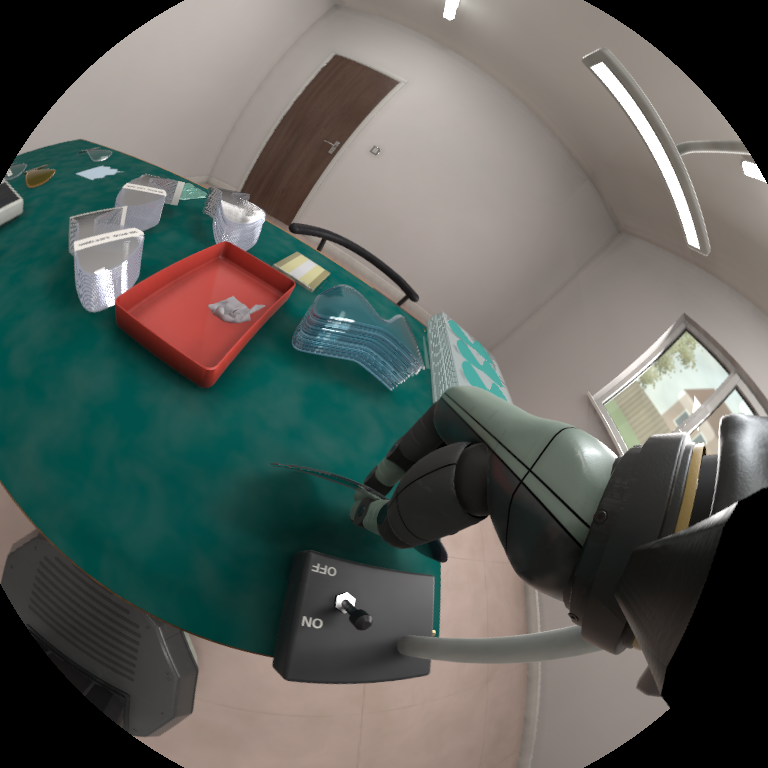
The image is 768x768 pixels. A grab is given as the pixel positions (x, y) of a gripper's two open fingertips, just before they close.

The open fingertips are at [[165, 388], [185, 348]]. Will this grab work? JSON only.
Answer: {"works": true}

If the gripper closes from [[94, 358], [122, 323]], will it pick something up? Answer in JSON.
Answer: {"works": false, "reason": "off_balance"}

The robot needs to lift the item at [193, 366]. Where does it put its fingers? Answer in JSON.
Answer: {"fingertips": [[142, 369], [162, 334]]}

